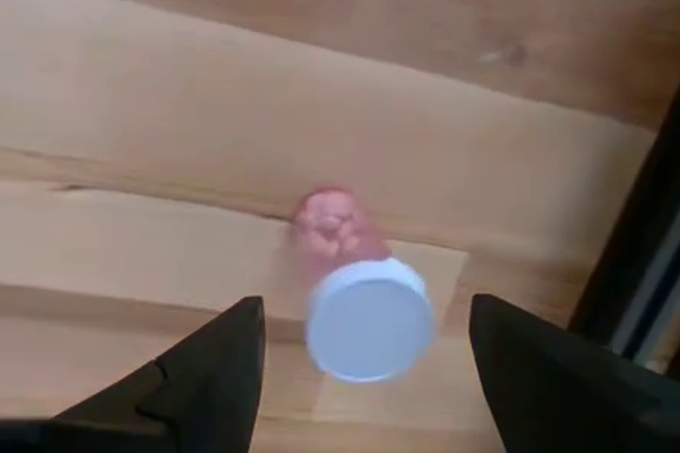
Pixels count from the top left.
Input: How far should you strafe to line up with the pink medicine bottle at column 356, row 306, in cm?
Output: Left by 0.5 centimeters.
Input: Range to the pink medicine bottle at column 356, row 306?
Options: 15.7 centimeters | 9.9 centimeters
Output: 9.9 centimeters
